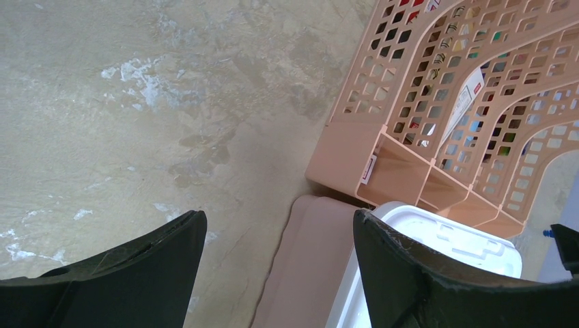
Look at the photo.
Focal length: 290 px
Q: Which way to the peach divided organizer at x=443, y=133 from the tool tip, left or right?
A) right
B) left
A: A) right
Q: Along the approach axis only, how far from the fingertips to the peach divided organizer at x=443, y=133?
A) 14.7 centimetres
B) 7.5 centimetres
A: A) 14.7 centimetres
